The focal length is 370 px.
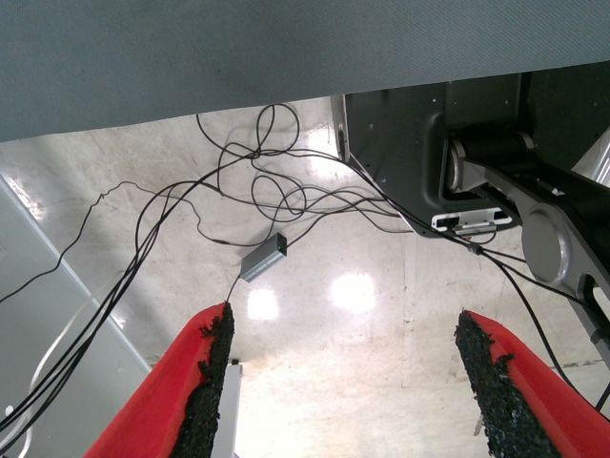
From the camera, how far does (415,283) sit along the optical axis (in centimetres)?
161.6

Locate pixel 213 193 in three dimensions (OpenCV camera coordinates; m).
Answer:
(-0.335, -0.134, 1.265)

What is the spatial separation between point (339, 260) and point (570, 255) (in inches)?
42.64

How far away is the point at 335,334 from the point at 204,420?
6.020 feet

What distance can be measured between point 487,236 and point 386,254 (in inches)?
19.28

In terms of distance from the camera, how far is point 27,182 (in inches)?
47.70

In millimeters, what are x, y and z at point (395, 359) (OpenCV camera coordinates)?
(455, 688, 2010)

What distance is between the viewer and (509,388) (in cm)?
7.1

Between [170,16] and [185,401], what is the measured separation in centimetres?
16.3

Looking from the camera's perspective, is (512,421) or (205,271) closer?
(512,421)

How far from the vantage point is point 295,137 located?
1.15 m

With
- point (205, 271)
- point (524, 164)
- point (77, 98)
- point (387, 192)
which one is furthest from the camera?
point (205, 271)

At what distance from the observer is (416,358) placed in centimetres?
201.7

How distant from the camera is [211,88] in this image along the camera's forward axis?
0.18 metres

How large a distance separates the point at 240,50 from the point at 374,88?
2.66 inches

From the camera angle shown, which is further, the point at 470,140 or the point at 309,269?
the point at 309,269

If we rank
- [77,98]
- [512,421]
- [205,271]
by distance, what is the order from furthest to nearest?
[205,271], [77,98], [512,421]

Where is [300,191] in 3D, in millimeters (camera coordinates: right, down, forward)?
(-37, -142, 1279)

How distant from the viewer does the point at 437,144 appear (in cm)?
84.7

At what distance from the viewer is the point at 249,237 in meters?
1.40

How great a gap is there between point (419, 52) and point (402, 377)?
223.2cm

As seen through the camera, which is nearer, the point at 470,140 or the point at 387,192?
the point at 470,140

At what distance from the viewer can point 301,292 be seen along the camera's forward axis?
5.347ft
